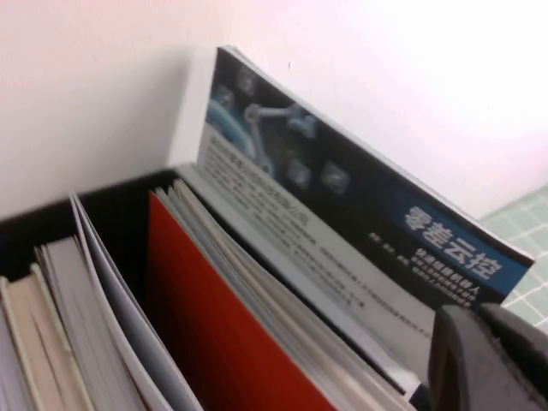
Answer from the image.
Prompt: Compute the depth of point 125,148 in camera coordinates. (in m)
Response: 0.392 m

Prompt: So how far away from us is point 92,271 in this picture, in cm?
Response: 33.9 cm

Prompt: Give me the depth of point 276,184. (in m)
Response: 0.369 m

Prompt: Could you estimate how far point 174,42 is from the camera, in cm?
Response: 36.0 cm

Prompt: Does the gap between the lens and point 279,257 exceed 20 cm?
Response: Yes

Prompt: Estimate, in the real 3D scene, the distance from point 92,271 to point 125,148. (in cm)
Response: 10.1 cm

